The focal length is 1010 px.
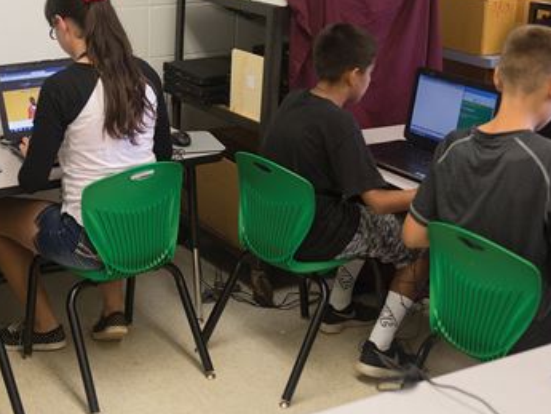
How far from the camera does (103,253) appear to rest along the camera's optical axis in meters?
2.92

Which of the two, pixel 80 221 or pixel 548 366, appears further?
pixel 80 221

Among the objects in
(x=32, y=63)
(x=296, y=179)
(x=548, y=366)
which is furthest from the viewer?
(x=32, y=63)

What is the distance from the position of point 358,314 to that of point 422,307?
0.30 metres

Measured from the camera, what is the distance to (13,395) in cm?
282

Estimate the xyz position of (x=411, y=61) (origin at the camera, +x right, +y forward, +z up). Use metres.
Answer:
(0.52, 3.88, 0.56)

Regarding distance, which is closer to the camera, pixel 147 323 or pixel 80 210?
pixel 80 210

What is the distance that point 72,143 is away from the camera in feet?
9.67

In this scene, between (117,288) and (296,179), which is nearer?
(296,179)

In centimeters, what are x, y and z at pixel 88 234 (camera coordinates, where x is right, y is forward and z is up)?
(-54, 289, -8)

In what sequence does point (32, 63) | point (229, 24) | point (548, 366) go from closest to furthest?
point (548, 366) → point (32, 63) → point (229, 24)

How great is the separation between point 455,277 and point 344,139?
2.05ft

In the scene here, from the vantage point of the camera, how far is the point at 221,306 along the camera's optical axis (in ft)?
10.8

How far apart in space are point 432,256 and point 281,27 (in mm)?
1340

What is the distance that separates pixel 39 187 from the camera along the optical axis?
2.96 m

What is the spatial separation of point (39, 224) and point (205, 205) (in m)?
1.12

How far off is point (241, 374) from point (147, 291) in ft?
2.33

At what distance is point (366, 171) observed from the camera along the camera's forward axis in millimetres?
2959

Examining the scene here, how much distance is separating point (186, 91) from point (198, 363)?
1.19m

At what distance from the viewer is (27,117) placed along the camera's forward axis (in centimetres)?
335

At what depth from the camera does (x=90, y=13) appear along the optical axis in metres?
2.87

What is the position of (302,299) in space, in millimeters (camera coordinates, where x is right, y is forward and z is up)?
(96, 3634, -331)

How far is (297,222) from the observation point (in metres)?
2.94
